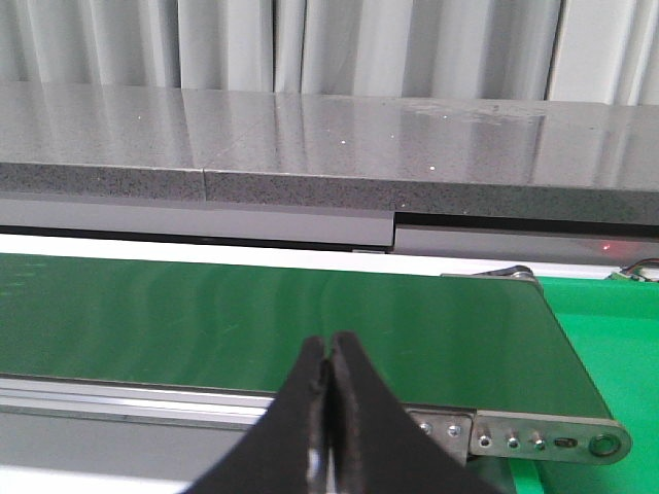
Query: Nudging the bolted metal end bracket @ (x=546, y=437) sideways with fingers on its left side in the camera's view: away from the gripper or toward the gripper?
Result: away from the gripper
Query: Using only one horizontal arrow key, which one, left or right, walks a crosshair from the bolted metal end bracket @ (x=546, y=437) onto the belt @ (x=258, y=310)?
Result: left
